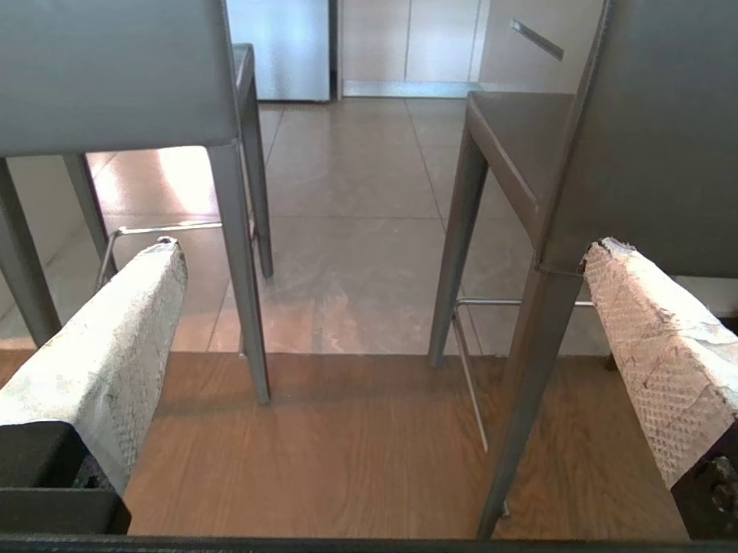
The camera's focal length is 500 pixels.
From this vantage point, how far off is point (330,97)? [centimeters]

That's 243.0 centimeters.

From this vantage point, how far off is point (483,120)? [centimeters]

That's 65.6 centimeters.

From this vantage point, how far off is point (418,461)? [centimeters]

That's 86.9 centimeters.

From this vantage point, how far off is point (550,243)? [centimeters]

That's 43.5 centimeters.

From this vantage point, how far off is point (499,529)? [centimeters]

That's 78.9 centimeters.

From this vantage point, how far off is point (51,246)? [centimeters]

That's 129.0 centimeters.

